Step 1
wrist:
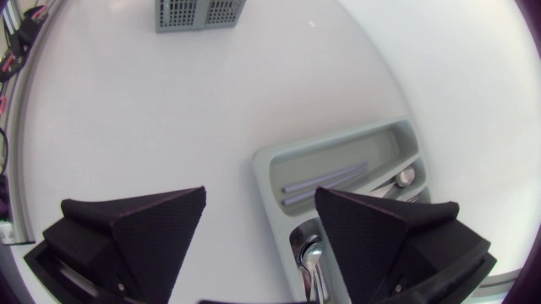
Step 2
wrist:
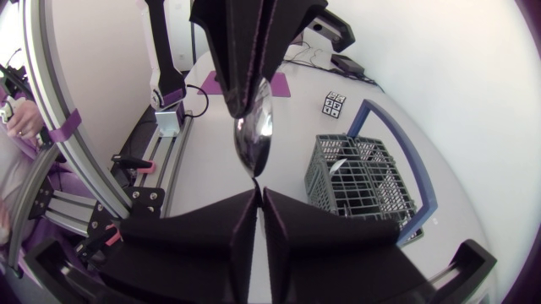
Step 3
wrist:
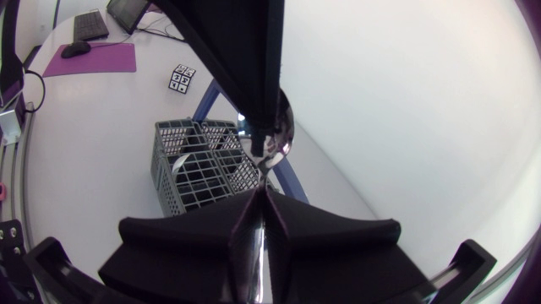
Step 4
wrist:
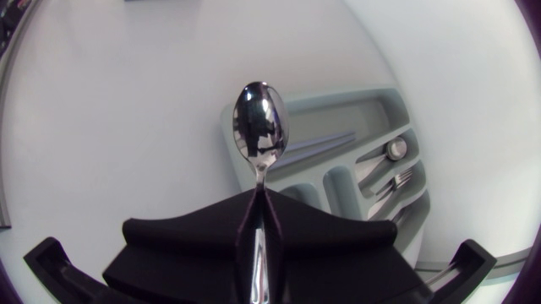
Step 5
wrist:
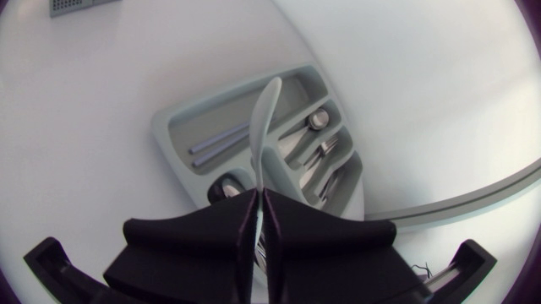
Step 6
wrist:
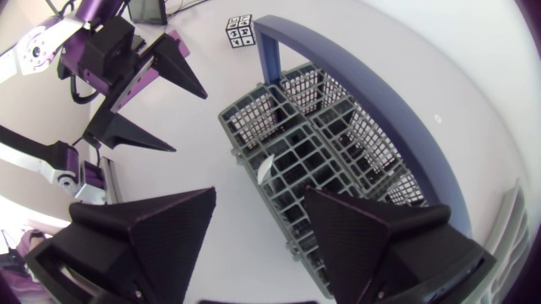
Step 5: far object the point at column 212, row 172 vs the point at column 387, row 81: point at column 387, row 81
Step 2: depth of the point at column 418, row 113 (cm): 63.1
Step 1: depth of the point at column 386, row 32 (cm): 44.8
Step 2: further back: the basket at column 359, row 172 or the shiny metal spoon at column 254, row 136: basket
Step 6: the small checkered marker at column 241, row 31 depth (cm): 39.5
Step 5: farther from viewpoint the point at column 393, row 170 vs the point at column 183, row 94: point at column 393, row 170
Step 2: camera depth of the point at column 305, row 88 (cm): 77.1
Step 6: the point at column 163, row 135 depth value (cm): 36.9
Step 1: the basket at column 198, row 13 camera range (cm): 23.1
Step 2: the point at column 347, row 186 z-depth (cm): 26.0
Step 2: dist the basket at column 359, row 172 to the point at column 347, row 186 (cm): 4.1
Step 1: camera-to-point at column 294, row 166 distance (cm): 25.0
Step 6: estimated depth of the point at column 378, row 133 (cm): 16.7
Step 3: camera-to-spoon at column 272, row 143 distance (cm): 9.9
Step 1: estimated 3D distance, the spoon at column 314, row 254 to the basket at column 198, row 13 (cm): 37.3
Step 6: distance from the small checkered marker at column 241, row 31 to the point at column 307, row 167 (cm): 37.3
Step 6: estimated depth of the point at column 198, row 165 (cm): 32.2
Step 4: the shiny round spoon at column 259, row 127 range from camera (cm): 9.1
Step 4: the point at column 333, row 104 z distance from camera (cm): 27.8
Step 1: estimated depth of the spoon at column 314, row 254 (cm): 20.5
